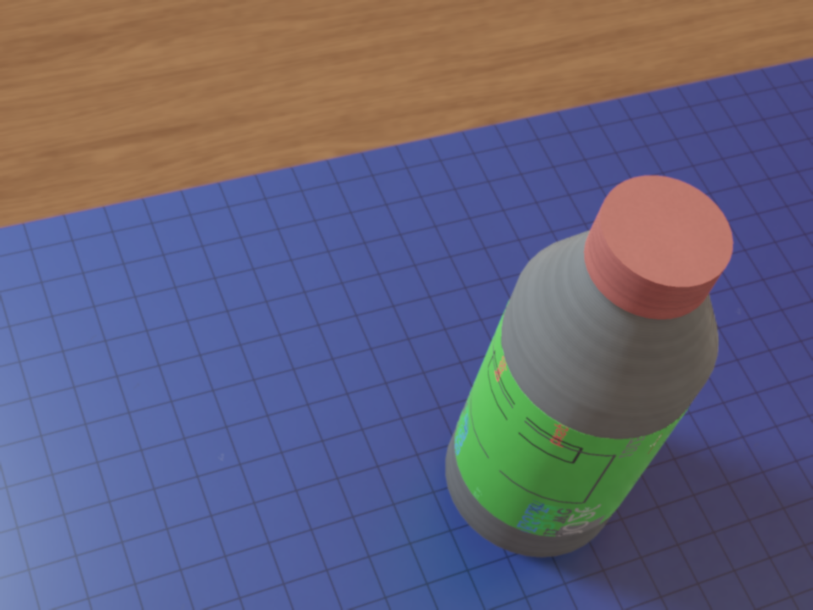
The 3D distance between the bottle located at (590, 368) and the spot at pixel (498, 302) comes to 12.2 centimetres.
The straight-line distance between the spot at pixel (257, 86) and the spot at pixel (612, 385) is 128.9 centimetres.
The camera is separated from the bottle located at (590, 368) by 30.6 centimetres.
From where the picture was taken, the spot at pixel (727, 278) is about 44.7 centimetres away.
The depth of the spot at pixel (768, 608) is 38.4 centimetres.
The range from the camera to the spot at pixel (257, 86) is 154.7 centimetres.
